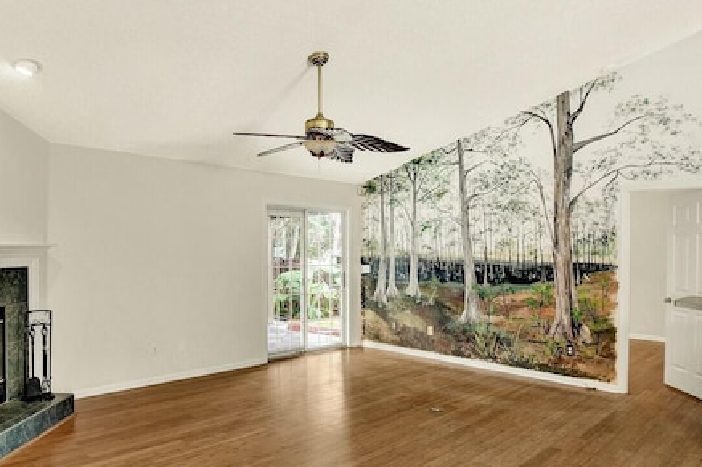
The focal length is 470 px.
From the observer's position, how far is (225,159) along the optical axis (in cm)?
557

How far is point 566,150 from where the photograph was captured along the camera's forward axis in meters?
5.40

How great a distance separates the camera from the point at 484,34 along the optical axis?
12.8 feet

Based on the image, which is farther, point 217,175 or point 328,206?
point 328,206

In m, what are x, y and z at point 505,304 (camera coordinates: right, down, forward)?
(1.92, 0.89, 5.87)

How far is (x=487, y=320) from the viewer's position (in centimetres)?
602

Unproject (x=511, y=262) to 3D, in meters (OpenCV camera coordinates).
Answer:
(1.97, 0.37, 5.82)

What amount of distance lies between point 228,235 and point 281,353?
1839mm

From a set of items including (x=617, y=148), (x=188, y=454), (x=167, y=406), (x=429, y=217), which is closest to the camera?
(x=188, y=454)

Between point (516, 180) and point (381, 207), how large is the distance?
2104 millimetres

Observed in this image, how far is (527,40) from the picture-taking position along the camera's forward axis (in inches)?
162

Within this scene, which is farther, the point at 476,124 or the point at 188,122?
the point at 476,124

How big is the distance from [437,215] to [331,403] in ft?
10.2

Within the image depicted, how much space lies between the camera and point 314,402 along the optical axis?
452cm

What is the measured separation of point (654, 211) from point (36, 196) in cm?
859

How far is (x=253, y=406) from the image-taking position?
14.2 ft

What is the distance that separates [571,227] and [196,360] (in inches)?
180

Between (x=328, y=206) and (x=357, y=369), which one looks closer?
(x=357, y=369)

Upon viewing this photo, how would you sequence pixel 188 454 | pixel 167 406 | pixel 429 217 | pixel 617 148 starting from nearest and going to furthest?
pixel 188 454 → pixel 167 406 → pixel 617 148 → pixel 429 217

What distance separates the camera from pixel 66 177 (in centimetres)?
452

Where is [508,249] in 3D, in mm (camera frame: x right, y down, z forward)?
(1937, 210, 5842)

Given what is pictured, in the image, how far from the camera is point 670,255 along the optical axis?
540 centimetres

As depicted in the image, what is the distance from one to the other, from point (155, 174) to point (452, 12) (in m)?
3.45
